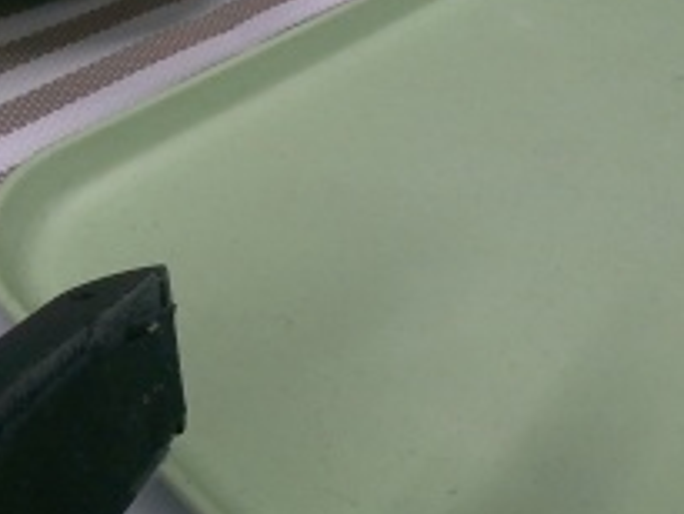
In this image, the depth of the point at column 225, row 161 is roughly 20.8 cm.
In this image, the depth of the point at column 548, row 285 is roughly 18.7 cm.
In this image, the depth of the point at column 435, row 258 is roughly 19.1 cm.
In this image, the depth of the point at column 148, row 425 is roughly 8.8 cm.
In this image, the depth of the point at column 178, row 285 is roughly 18.3 cm.
In this image, the depth of the point at column 415, row 292 is roughly 18.5 cm.
The point at column 175, row 221 appears at a camera distance of 19.4 cm.
The distance of the point at column 435, row 258 from the point at column 548, row 285 is about 3.1 cm.
